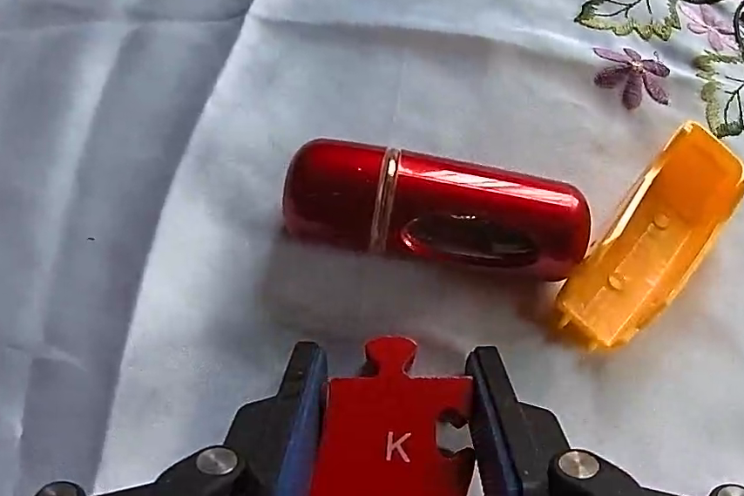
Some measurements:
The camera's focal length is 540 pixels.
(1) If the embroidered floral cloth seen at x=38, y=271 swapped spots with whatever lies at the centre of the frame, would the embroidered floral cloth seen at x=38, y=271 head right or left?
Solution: right
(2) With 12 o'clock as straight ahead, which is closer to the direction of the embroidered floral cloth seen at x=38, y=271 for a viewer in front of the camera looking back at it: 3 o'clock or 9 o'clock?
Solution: 3 o'clock
